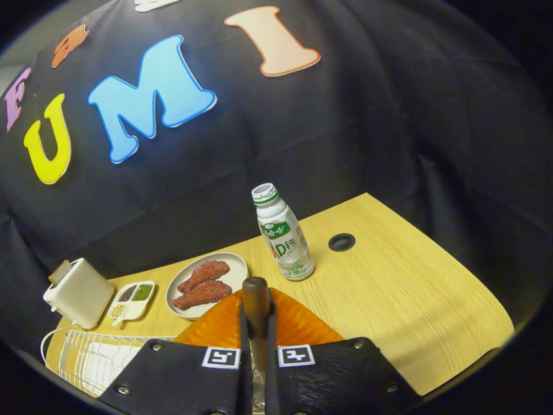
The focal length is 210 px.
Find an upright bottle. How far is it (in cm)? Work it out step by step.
Location: (284, 234)
Edge pixels: (265, 240), (298, 224)
Size in pixels = sqrt((298 - 265)**2 + (240 - 224)**2) = 37 px
Physical size ~ 5.7 cm
Distance from the camera = focal length * physical size / size in pixels = 210 * 5.7 / 37 = 32.4 cm
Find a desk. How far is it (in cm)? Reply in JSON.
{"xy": [411, 289], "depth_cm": 23.8}
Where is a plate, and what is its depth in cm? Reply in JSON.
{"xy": [185, 275], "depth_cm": 47.3}
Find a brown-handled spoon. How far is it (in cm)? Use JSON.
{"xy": [255, 302], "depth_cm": 10.0}
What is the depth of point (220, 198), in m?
0.546
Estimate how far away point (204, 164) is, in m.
0.510
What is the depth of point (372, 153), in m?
0.534
